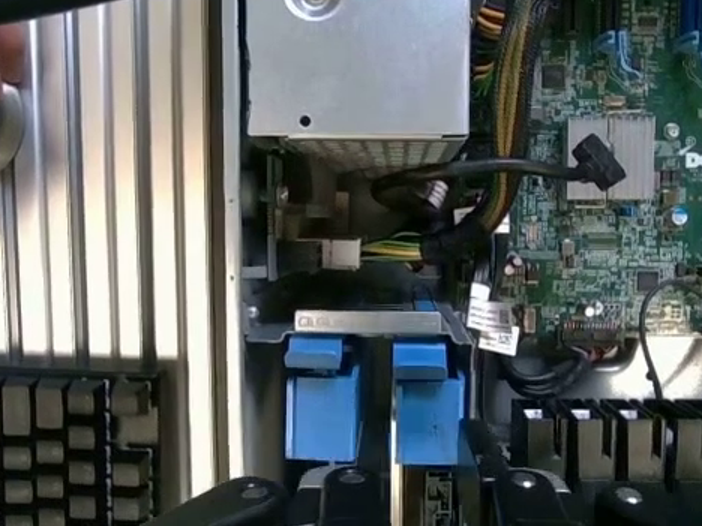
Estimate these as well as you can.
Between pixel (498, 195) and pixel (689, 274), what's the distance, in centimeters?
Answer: 14.3 centimetres
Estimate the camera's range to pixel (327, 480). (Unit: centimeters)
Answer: 10.9 centimetres
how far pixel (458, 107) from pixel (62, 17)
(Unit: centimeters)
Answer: 28.1 centimetres
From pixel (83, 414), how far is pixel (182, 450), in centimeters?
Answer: 6.0 centimetres
